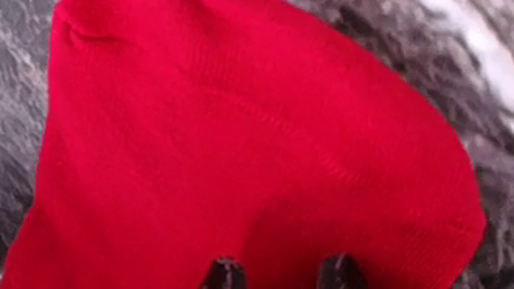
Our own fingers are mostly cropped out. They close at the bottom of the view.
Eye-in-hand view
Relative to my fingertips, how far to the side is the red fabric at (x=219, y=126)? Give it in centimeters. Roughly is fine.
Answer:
1 cm left.
